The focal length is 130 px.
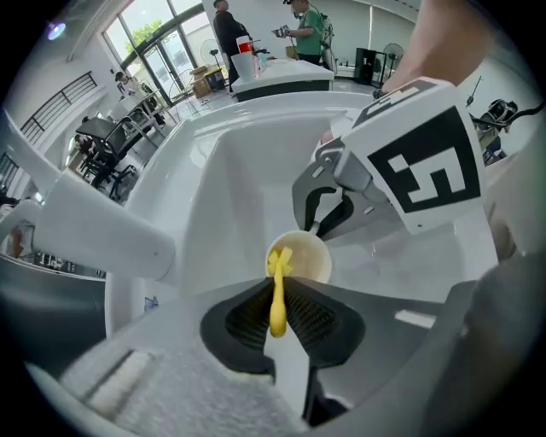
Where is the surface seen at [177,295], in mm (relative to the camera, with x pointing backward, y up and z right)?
(-92, -78, -94)

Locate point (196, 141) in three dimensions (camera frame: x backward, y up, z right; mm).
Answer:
(-191, 130, -141)

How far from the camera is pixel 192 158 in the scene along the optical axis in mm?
170

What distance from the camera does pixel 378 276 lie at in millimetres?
196

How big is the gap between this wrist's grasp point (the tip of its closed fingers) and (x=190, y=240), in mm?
100

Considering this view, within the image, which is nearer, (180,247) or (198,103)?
(180,247)

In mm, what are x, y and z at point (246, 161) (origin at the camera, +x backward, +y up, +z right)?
(-219, 94, -52)

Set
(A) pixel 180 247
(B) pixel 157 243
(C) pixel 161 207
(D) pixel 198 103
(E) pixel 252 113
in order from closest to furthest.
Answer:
(B) pixel 157 243
(A) pixel 180 247
(C) pixel 161 207
(E) pixel 252 113
(D) pixel 198 103

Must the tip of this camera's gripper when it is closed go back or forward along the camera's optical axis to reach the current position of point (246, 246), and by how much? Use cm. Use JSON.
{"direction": "forward", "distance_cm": 10.9}

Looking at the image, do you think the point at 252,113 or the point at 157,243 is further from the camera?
the point at 252,113

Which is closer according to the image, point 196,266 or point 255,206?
point 196,266

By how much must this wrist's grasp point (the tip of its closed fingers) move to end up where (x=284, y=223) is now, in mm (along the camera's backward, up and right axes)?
(-146, 34, 9)

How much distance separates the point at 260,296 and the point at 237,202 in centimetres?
16.1

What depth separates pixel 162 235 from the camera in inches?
3.87

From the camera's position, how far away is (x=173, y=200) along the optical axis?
13.9 centimetres

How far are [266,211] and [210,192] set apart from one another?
129mm

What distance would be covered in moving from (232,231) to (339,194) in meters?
0.219

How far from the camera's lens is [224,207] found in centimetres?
18.0

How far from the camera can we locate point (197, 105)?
1980mm

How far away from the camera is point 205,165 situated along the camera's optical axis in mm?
157

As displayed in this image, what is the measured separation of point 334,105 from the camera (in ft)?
0.528

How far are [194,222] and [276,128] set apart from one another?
0.178 m

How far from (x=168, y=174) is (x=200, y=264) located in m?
0.147

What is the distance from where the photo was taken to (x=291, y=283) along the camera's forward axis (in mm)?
96

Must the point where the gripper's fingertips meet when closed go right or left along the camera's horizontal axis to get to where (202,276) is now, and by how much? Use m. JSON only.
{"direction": "left", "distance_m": 0.089}

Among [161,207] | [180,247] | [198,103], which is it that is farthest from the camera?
[198,103]

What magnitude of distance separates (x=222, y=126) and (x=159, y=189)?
145 mm
